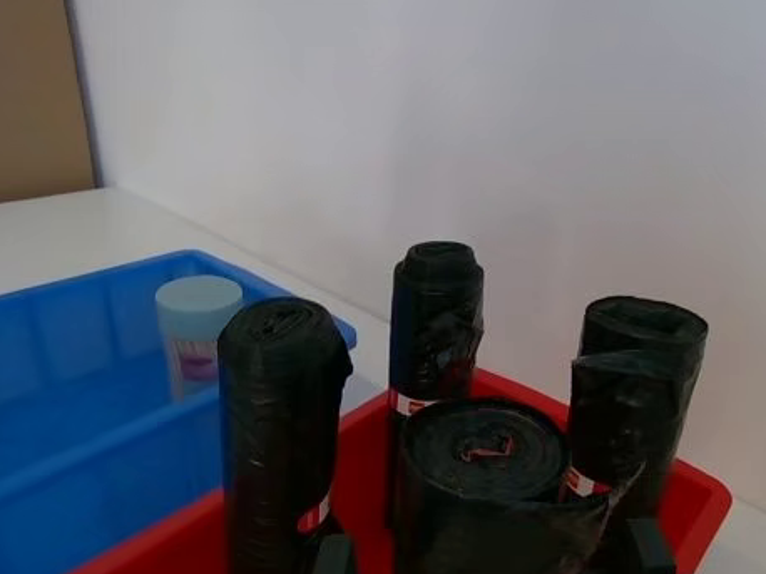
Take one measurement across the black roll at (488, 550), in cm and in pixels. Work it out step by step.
Real span ~ 5.1 cm
Endpoints: (397, 546), (588, 556)
Span in the image = sqrt((588 - 397)**2 + (556 - 546)**2) = 191 px
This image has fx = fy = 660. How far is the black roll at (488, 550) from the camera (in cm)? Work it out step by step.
Depth = focal length * real span / span in the image = 660 * 5.1 / 191 = 17.6 cm
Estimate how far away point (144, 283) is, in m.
0.452
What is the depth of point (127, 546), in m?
0.242
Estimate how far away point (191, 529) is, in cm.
25.7
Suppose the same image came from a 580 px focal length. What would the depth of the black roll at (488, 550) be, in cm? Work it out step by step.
Depth = focal length * real span / span in the image = 580 * 5.1 / 191 = 15.5 cm
